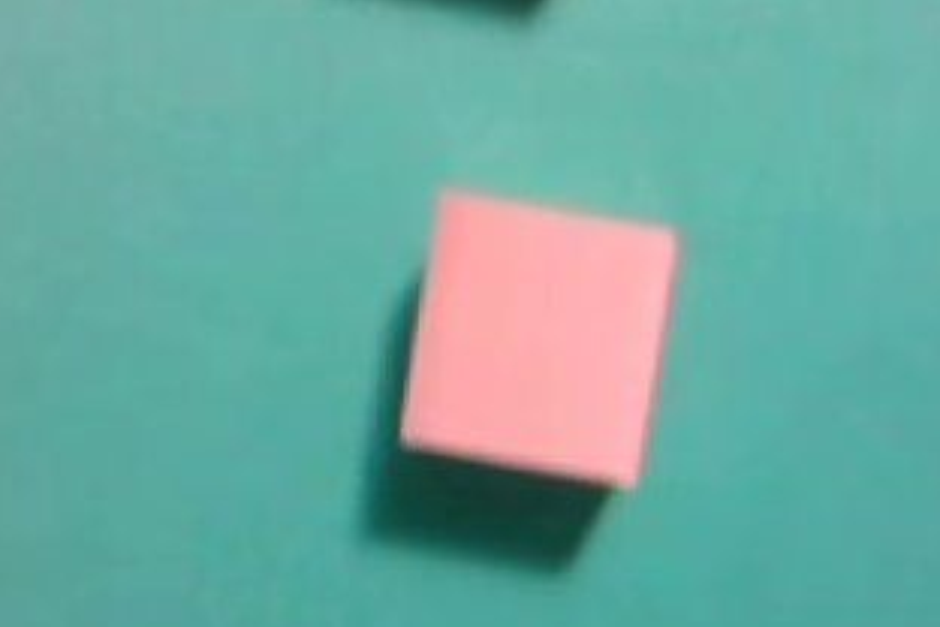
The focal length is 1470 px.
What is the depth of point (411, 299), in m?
0.21
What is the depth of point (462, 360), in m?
0.18
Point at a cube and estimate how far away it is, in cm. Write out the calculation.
Location: (540, 339)
Edges: (516, 468), (564, 211)
Span in pixels = sqrt((564 - 516)**2 + (468 - 211)**2) = 261 px
Actual span ~ 3.3 cm
Distance from the camera = focal length * actual span / span in pixels = 1470 * 3.3 / 261 = 18.6 cm
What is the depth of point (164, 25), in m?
0.21
